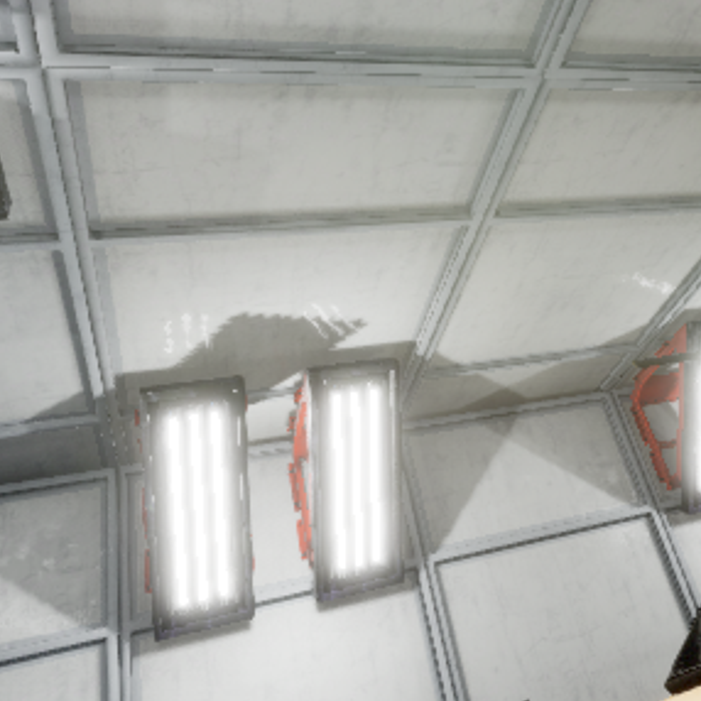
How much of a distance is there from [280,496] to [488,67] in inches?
152

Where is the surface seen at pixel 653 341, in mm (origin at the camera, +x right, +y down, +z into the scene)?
(2484, -69, 6162)

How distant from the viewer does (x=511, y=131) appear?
142 inches

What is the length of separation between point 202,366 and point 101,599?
1691 mm

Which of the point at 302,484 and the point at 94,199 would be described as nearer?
the point at 94,199

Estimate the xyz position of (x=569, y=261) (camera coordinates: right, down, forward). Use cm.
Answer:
(143, -58, 489)

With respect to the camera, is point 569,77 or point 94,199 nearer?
point 569,77

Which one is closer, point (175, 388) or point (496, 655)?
point (175, 388)

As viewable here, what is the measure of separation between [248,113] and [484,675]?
13.8ft

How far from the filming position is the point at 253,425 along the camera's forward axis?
609 cm

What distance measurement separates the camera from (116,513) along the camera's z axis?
594 centimetres

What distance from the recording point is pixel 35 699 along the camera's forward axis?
543cm

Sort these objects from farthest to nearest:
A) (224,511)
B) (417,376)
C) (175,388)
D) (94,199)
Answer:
1. (417,376)
2. (224,511)
3. (175,388)
4. (94,199)

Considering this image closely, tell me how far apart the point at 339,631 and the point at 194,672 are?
0.92 meters

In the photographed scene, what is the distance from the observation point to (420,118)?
138 inches

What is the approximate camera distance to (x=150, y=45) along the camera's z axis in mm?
2959

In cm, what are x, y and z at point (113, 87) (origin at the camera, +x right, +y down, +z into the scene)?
(-89, -103, 311)

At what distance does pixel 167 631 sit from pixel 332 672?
1.08 m

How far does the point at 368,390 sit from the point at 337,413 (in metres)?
0.26

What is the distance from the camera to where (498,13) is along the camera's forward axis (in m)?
3.03

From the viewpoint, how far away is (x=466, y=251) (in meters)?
4.47

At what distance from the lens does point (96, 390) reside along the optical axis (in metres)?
5.08

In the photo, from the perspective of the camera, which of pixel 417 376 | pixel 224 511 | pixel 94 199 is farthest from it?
pixel 417 376
